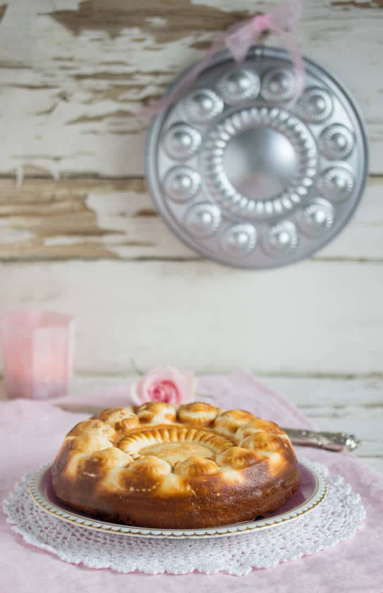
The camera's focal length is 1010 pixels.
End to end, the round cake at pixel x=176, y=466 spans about 226 mm.
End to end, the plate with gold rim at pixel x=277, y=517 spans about 256 mm.
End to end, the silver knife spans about 357 mm.
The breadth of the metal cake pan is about 332 mm.
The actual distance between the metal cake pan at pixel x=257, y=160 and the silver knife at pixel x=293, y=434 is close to 498 mm.
